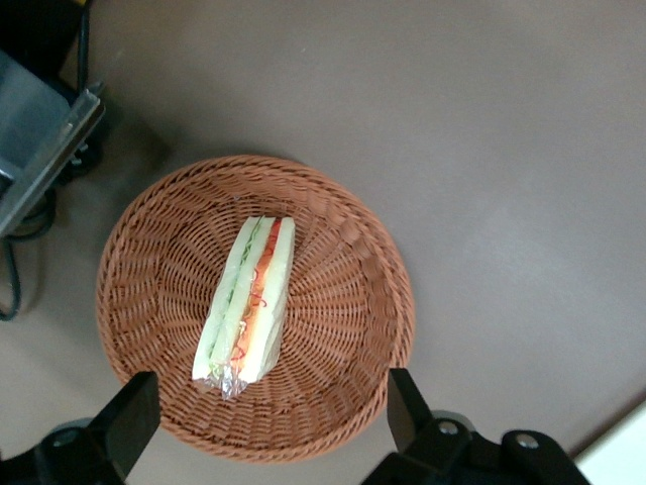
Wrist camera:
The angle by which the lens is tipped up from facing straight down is 12°.
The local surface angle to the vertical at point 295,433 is 30°.
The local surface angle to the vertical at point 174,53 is 90°.
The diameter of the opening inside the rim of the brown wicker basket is 272 millimetres.
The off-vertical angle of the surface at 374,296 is 29°.
